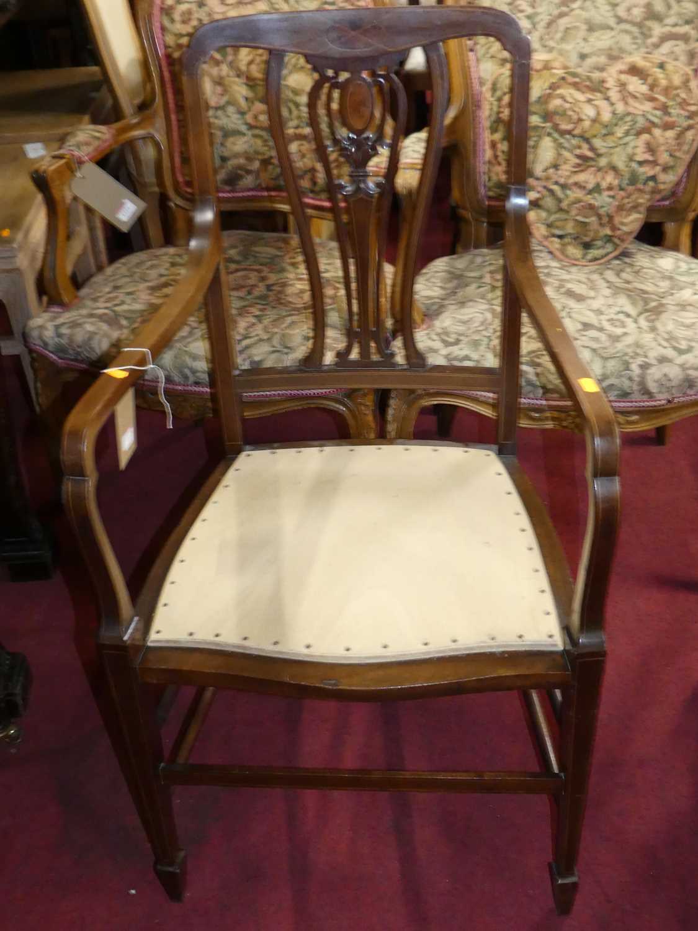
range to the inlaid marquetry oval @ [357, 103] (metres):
1.64
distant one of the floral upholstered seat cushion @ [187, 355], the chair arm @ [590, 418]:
floral upholstered seat cushion
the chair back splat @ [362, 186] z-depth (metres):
1.68
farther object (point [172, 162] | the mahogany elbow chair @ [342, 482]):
point [172, 162]
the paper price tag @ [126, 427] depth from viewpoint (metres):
1.57
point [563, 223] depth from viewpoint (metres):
2.19
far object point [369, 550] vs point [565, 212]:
point [565, 212]
